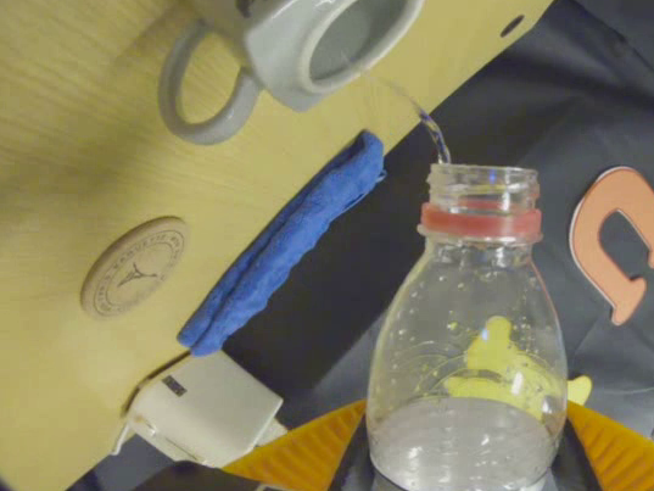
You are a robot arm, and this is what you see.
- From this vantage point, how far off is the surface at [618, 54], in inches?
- 25.7 in
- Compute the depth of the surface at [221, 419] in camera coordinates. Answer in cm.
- 47.0 cm
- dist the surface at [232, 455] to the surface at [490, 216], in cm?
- 47.9 cm
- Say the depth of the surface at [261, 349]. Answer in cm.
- 65.2 cm
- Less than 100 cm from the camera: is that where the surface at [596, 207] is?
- Yes
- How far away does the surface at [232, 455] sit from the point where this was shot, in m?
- 0.422 m
